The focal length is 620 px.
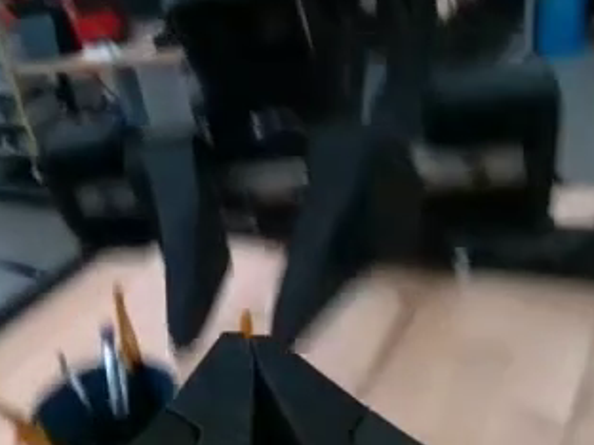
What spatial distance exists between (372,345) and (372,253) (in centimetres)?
34.1

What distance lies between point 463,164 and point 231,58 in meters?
0.087

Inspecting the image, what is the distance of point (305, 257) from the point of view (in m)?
0.202

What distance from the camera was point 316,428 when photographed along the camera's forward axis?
7.0cm

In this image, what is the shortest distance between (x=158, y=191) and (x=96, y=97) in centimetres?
349.9

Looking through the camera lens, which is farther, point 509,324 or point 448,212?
point 509,324

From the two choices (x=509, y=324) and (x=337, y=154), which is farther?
(x=509, y=324)

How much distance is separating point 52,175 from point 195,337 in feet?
0.322

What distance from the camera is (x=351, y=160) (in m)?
0.213

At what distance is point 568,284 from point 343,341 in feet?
0.690

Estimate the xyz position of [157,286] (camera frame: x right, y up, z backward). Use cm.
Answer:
(-16.1, -7.3, -69.0)

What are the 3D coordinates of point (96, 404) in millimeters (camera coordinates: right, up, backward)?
(-119, -108, -348)

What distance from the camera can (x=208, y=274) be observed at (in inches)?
8.69

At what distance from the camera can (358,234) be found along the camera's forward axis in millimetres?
215

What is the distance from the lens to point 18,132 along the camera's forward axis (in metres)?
3.235

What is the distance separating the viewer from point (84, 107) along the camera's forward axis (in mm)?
3325

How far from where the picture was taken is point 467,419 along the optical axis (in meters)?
0.461

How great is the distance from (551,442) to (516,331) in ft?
0.406

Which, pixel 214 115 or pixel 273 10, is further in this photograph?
pixel 214 115

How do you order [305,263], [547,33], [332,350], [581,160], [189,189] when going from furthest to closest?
[547,33] → [581,160] → [332,350] → [189,189] → [305,263]

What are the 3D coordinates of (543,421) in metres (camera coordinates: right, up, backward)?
(0.169, -0.139, -0.453)

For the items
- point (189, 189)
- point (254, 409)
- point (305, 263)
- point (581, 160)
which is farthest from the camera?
point (581, 160)

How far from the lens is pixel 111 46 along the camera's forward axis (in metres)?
2.671
